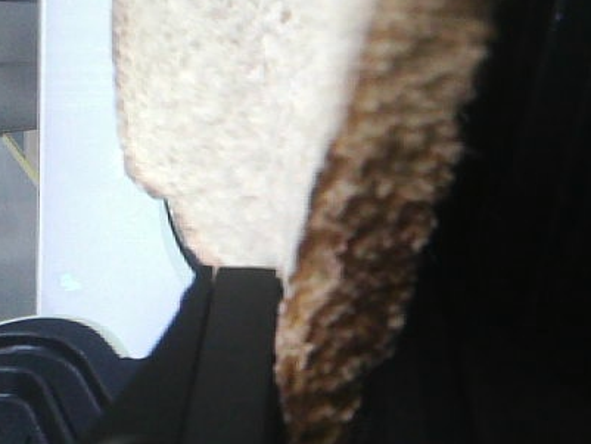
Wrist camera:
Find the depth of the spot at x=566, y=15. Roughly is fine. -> 0.09 m
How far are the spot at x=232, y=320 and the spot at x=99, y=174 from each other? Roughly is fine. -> 0.34 m
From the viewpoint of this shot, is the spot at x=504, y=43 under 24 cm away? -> Yes
